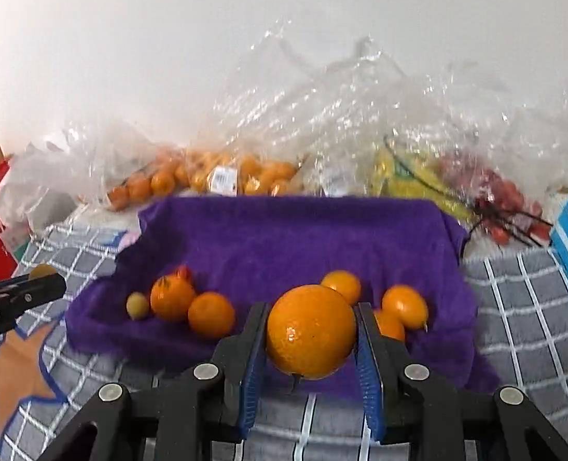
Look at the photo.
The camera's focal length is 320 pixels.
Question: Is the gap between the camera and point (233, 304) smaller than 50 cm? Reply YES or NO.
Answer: YES

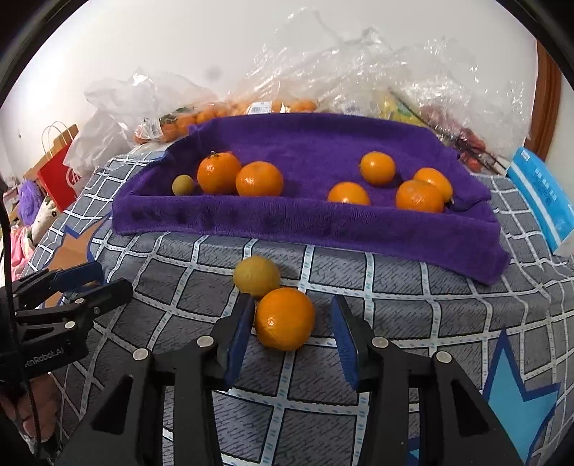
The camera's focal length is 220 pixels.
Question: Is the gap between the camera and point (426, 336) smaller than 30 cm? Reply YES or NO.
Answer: YES

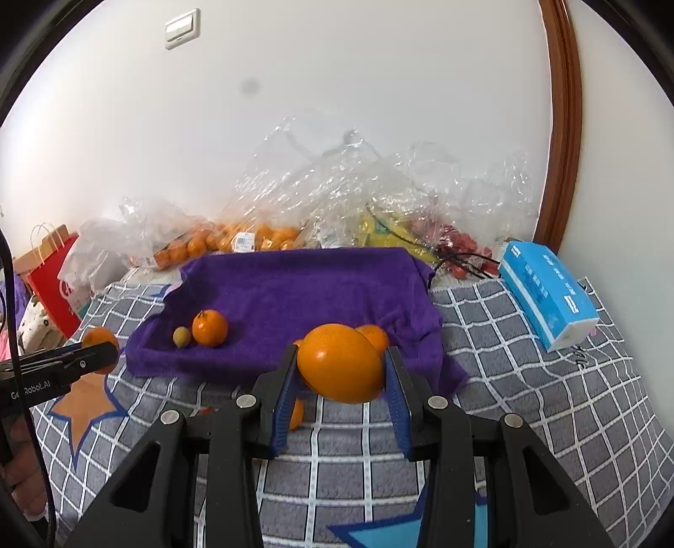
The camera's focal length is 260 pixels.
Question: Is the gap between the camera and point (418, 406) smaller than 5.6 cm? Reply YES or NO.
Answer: NO

